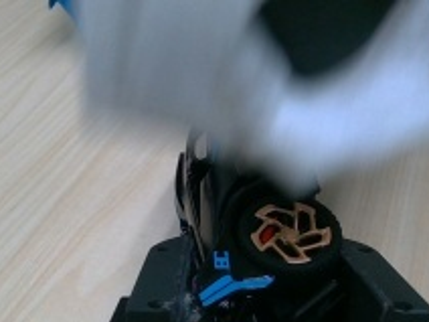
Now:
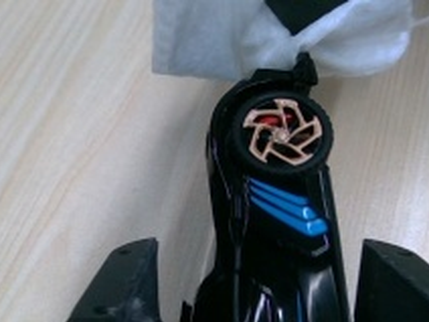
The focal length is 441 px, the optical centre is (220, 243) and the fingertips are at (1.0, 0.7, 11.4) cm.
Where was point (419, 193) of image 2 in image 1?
[403, 237]
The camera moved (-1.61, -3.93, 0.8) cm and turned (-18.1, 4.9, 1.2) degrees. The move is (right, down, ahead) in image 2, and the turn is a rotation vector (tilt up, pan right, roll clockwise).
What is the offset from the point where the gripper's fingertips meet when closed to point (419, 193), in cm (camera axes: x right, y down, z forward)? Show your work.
Match in image 1: (403, 237)
Lens distortion: small
Corrected for the turn = (403, 237) rotated by (18.1, -4.9, -1.2) degrees = (367, 91)
Parallax in y = 91 - 193 = -102 px
Pixels from centre = 91 - 243 = -152 px
Depth = (focal length * move down - pixels from centre * move ahead) / parallax = (441 * (-3.93) - (-152) * 0.8) / (-102) = (-1733.13 - (-121.6)) / (-102) = -1611.53 / (-102) = 15.8 cm
Right of the camera = (x - centre x) * depth / focal length = (419 - 220) * 15.8 / 441 = 7.1 cm
Down from the camera = (y - centre y) * depth / focal length = (193 - 243) * 15.8 / 441 = -1.8 cm
Offset = (right, down, depth) - fingertips = (7.1, -1.8, 15.8) - (1.0, 0.7, 11.4) = (6.1, -2.5, 4.4) cm
Would closing now pinch that exact spot? no
